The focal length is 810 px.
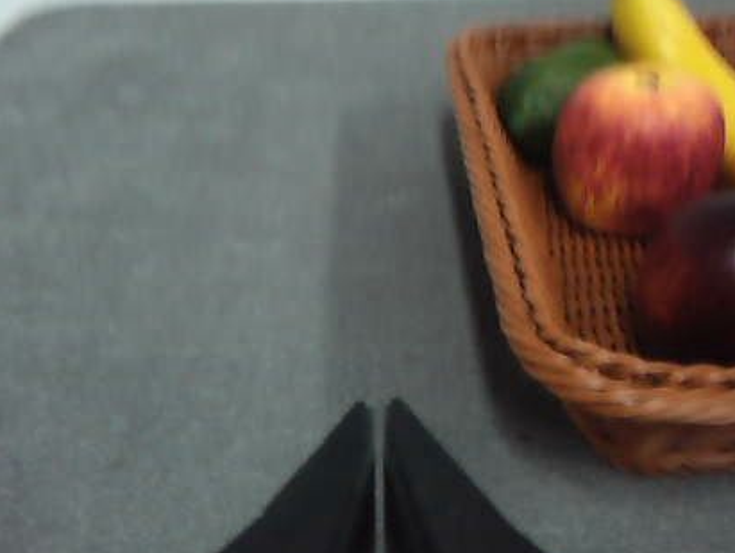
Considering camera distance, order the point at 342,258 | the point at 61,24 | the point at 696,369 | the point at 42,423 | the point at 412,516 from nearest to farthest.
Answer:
the point at 412,516 → the point at 696,369 → the point at 42,423 → the point at 342,258 → the point at 61,24

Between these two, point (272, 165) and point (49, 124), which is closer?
point (272, 165)

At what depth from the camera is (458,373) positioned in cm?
30.2

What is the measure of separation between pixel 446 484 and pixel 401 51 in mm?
521

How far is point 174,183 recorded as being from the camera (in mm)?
421

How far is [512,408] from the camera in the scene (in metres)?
0.287

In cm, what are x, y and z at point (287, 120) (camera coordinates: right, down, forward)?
(-4.8, -9.3, 48.2)

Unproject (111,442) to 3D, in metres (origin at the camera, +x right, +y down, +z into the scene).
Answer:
(-0.086, 0.056, 0.278)

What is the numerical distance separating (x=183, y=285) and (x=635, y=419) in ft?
0.670

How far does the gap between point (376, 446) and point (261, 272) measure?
0.371 ft

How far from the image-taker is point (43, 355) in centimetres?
31.4

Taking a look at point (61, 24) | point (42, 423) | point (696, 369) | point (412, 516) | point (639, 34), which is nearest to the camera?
point (412, 516)

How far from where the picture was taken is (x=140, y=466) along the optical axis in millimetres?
270

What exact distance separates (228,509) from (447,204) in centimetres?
19.9

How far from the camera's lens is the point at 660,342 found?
0.279 m

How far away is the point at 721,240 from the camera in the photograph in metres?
0.255

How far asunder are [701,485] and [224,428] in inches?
6.13

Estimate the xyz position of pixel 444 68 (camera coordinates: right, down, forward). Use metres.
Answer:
(0.053, -0.142, 0.549)

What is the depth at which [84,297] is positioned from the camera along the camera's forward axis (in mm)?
343

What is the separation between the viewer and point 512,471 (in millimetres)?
264

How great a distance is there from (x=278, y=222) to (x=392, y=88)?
0.176m

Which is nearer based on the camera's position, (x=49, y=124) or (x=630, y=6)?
(x=630, y=6)
